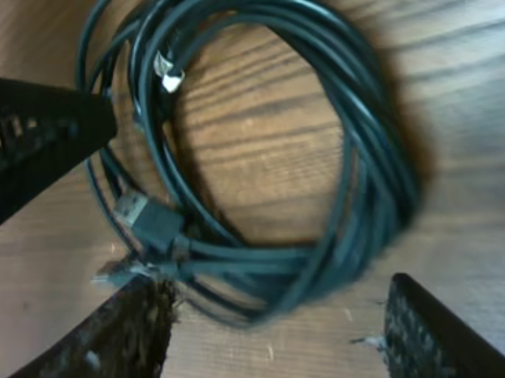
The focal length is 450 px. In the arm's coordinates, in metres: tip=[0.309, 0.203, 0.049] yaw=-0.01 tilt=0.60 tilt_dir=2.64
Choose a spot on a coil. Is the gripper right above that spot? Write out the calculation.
Coil: at (378, 153)
Going straight down, the gripper lands at: (364, 225)
Gap right in the image ≈ 0.004 m
Gap up in the image ≈ 0.023 m
Image right, in the arm's axes = (cos(yaw), sin(yaw)) = (cos(-0.01), sin(-0.01)) = (1.000, -0.010)
Image up, in the arm's axes = (-sin(yaw), cos(yaw)) = (0.010, 1.000)
Move = gap right * image right + gap up * image up = 0.004 * (1.000, -0.010) + 0.023 * (0.010, 1.000) = (0.004, 0.023) m
New position = tip + move = (0.309, 0.203) + (0.004, 0.023) = (0.313, 0.226) m
Distance to move = sqrt(0.004^2 + 0.023^2) = 0.023 m
Lined up (within 0.02 m)? 0.023 >= 0.02, so no
